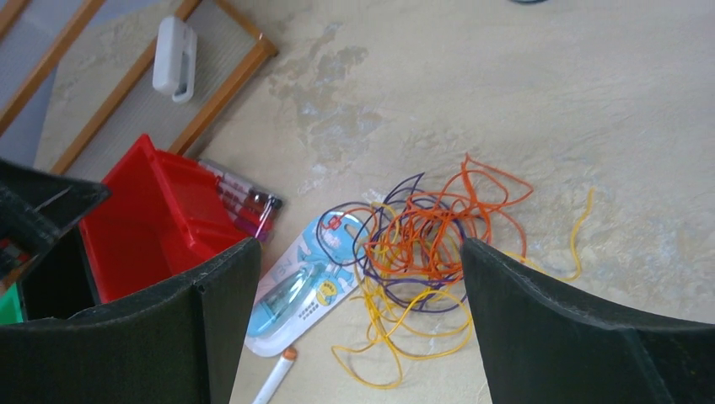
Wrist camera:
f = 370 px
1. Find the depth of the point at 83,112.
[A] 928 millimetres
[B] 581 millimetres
[B] 581 millimetres
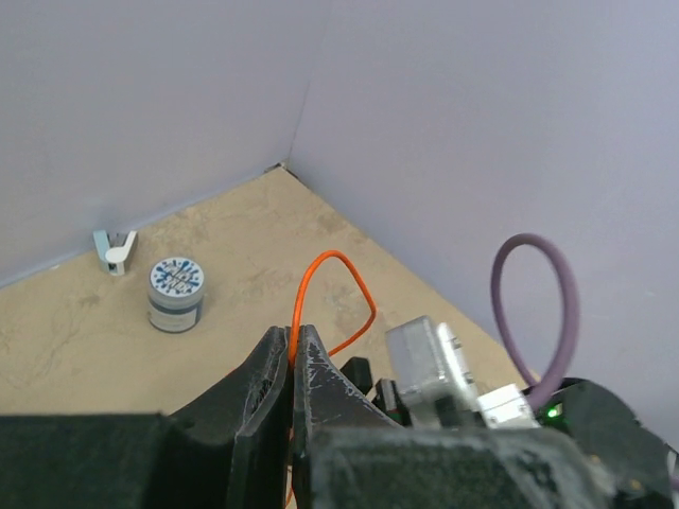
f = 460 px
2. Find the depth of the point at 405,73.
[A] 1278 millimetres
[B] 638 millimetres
[B] 638 millimetres
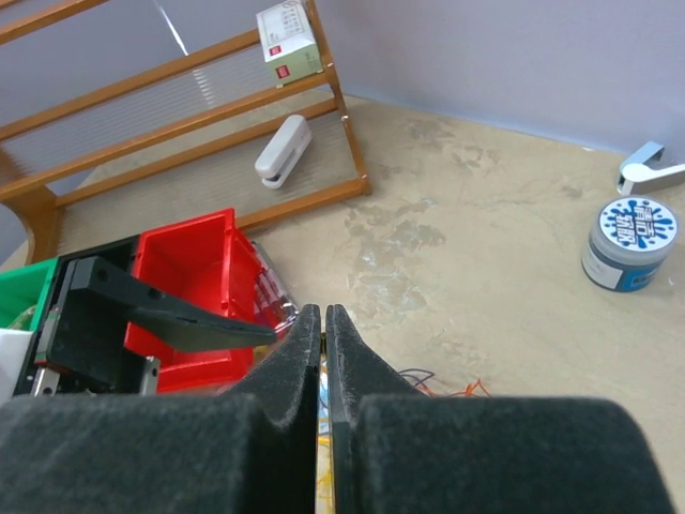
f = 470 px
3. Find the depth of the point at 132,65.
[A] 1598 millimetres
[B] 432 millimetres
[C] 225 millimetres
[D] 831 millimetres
[D] 831 millimetres
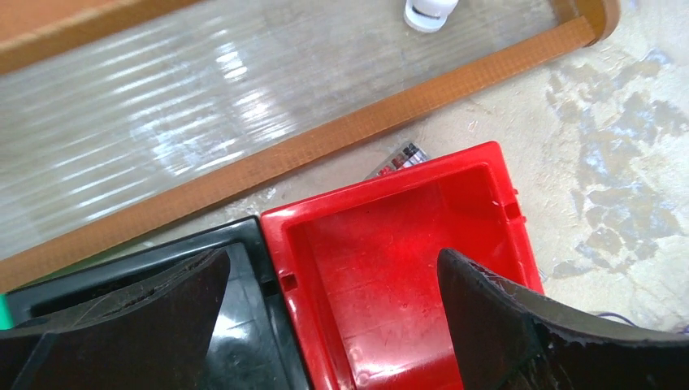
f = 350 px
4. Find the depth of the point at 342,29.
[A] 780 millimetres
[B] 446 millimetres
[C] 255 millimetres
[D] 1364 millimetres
[C] 255 millimetres
